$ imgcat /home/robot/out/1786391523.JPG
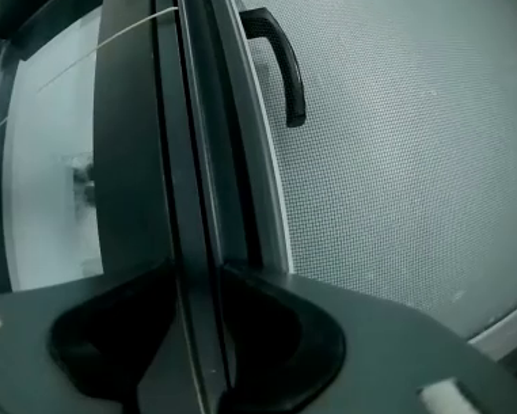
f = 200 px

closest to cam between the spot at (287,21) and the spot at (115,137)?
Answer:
spot at (115,137)
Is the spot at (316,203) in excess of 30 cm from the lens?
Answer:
No.
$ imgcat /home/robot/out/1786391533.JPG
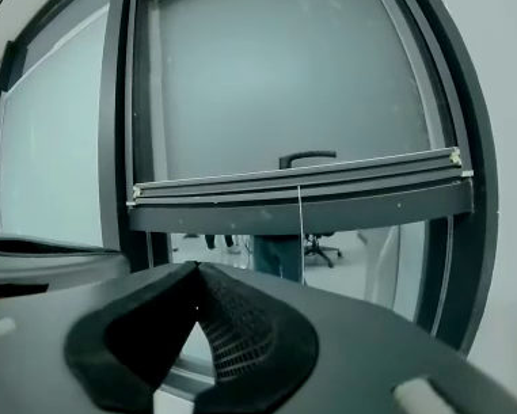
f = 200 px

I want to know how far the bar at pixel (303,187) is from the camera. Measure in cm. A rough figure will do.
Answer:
57
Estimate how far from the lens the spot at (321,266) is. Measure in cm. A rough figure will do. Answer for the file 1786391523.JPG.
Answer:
20
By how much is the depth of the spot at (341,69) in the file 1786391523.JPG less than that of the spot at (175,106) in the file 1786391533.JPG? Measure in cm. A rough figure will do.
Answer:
49
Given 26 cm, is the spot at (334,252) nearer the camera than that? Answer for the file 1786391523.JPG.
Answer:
Yes.
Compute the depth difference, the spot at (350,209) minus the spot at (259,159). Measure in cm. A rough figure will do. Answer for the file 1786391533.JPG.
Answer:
-11
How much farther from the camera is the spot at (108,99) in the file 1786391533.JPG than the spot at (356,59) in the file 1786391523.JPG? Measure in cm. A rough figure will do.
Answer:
39
